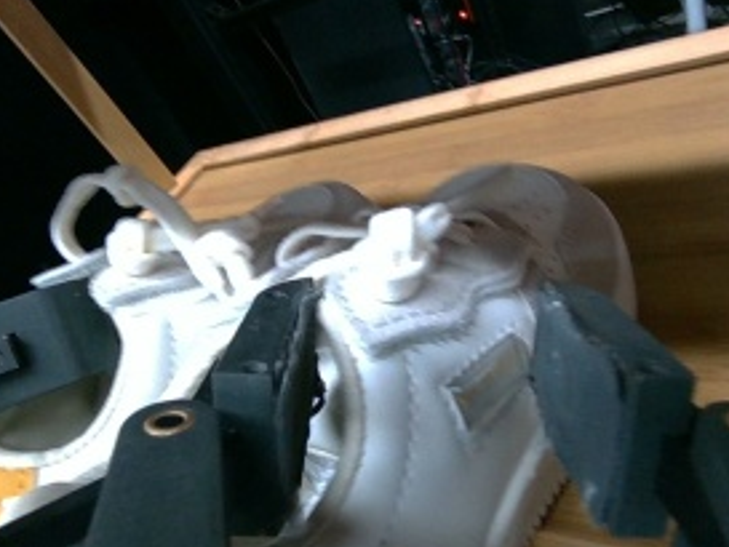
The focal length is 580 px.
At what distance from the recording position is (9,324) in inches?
4.90

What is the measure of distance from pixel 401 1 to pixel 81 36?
821mm

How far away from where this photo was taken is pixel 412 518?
10.2 cm

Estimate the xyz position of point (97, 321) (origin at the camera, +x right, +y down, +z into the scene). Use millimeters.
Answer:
(-64, 12, 140)

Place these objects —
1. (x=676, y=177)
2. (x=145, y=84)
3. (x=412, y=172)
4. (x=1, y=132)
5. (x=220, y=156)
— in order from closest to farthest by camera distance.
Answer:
1. (x=676, y=177)
2. (x=412, y=172)
3. (x=220, y=156)
4. (x=1, y=132)
5. (x=145, y=84)

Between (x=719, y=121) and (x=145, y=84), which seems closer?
(x=719, y=121)

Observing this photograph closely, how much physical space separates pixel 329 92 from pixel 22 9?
1396mm

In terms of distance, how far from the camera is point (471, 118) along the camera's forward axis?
271mm

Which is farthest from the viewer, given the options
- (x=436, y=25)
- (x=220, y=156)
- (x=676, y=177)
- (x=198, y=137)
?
(x=436, y=25)

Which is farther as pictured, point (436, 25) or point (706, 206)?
point (436, 25)

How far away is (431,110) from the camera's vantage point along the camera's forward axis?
0.29m

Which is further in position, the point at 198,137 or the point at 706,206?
the point at 198,137

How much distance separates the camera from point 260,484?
0.07m

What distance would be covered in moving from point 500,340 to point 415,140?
0.20m

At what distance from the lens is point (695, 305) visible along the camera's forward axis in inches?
5.67

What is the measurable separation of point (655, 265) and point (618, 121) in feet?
0.27

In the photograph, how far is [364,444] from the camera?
0.10 metres

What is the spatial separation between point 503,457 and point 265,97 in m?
1.53

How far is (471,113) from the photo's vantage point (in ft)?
0.90

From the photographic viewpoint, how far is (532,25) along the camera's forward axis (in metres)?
1.87

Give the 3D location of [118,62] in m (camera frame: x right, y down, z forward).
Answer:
(-0.567, -0.488, 1.360)

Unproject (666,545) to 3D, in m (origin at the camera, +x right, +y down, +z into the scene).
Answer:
(0.055, 0.050, 0.103)

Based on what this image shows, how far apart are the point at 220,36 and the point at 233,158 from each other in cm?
114.9
